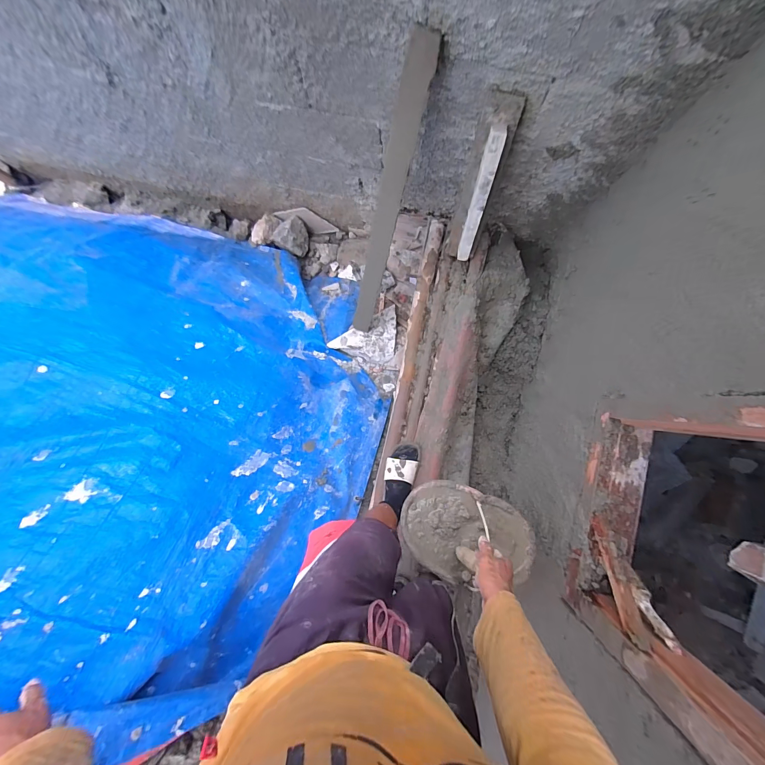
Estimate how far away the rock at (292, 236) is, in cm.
160.7
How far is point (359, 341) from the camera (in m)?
1.460
